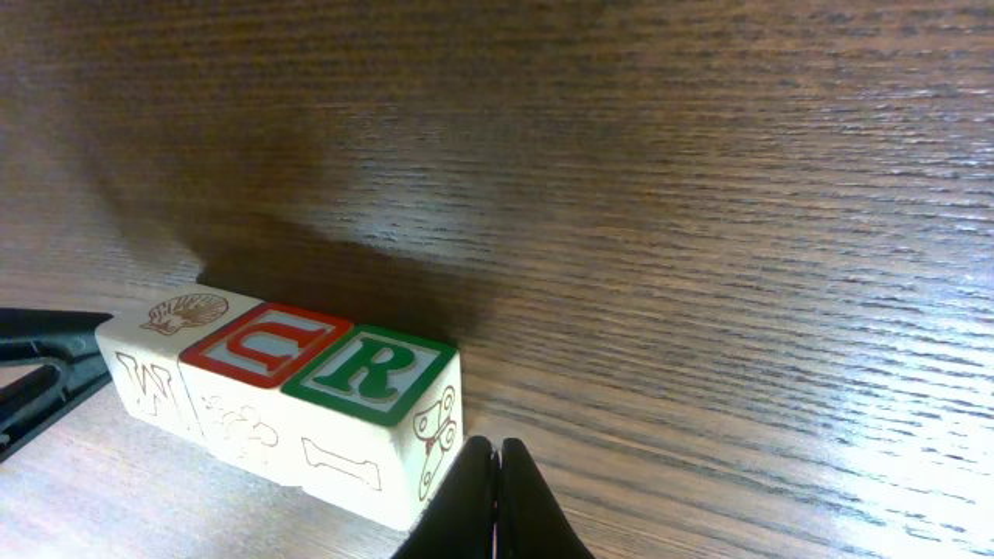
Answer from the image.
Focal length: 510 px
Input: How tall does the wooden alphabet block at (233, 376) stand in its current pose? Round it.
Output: approximately 3 centimeters
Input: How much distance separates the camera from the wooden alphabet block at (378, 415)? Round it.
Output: approximately 10 centimeters
